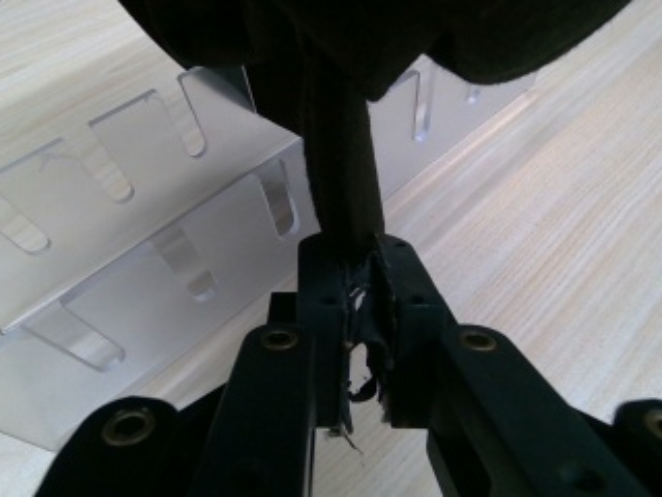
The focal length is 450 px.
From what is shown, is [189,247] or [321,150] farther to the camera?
[189,247]

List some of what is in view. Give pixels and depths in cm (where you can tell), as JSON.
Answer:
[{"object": "clear plastic rack", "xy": [112, 237]}, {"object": "cap", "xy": [346, 174], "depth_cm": 8.7}]

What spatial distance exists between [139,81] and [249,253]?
7.72 inches

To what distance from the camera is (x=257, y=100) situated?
0.676 feet

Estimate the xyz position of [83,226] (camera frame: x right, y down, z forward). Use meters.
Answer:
(-0.102, -0.009, 0.181)

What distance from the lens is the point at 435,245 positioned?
0.21 m

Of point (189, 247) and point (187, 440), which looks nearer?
point (187, 440)

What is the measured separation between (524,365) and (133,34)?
0.36m

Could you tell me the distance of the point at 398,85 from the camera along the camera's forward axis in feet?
0.56

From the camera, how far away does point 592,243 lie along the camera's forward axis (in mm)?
209

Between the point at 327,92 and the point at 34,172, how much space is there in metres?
0.13

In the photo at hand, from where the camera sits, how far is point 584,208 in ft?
0.72

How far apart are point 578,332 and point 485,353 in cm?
13.8

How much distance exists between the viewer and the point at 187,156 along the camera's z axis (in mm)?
198

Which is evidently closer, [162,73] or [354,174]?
[354,174]

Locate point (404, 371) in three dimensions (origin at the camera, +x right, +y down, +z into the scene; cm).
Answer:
(1.3, 2.2, 7.9)

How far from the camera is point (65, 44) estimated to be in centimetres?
32.3

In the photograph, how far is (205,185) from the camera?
21.5 centimetres
